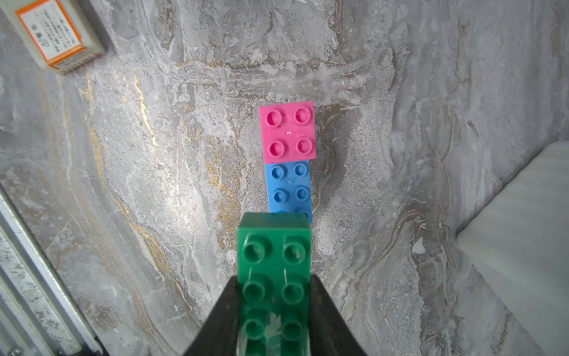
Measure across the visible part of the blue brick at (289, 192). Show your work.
Real size ~ 2.6 cm
Edges: (267, 194), (310, 191)
Size in pixels = sqrt((310 - 267)**2 + (194 - 191)**2) = 43 px
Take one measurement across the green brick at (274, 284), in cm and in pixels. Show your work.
Real size ~ 2.9 cm
Edges: (238, 284), (309, 284)
Size in pixels = 309 - 238 = 71 px
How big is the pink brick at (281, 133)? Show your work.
Real size ~ 3.1 cm
Edges: (261, 135), (314, 130)
Size in pixels = sqrt((314 - 261)**2 + (135 - 130)**2) = 53 px
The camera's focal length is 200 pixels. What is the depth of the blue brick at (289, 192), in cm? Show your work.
Depth = focal length * real size / size in pixels = 200 * 2.6 / 43 = 12.1 cm
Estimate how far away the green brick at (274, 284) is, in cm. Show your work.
Depth = focal length * real size / size in pixels = 200 * 2.9 / 71 = 8.2 cm
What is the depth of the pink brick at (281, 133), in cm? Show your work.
Depth = focal length * real size / size in pixels = 200 * 3.1 / 53 = 11.7 cm
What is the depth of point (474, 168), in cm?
24.3
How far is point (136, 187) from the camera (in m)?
0.206
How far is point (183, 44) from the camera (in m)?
0.188
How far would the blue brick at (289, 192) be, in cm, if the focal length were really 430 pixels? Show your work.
Depth = focal length * real size / size in pixels = 430 * 2.6 / 43 = 26.0 cm
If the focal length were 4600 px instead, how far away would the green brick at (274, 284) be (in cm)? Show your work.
Depth = focal length * real size / size in pixels = 4600 * 2.9 / 71 = 187.9 cm
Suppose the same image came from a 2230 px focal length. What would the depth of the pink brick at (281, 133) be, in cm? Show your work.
Depth = focal length * real size / size in pixels = 2230 * 3.1 / 53 = 130.4 cm
